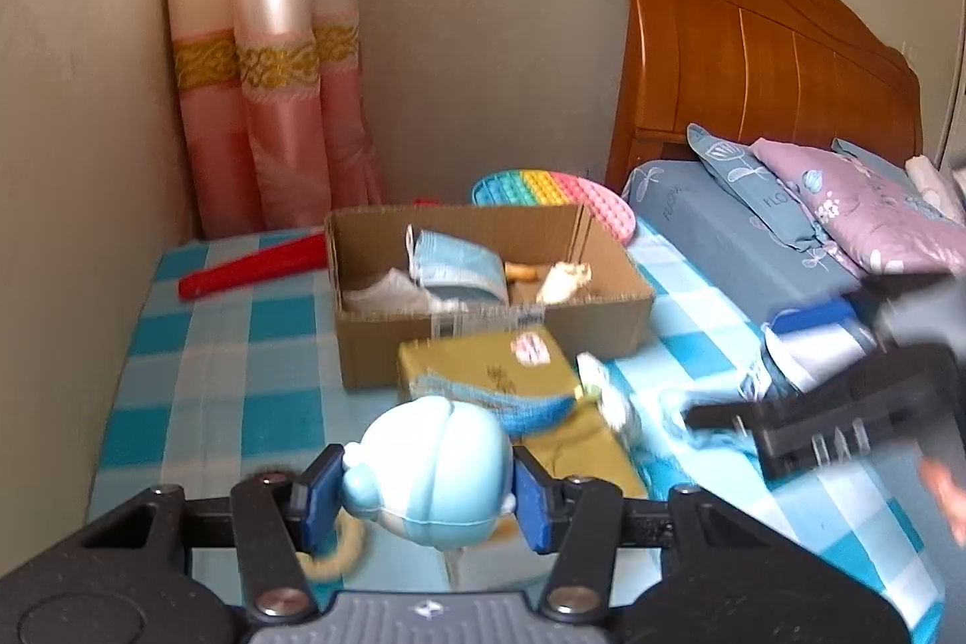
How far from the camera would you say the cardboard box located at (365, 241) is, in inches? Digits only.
16.0

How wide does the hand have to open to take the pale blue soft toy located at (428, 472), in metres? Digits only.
0.046

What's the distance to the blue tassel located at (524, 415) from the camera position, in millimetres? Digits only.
235

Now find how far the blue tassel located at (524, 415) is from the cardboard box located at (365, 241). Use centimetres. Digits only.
23.0

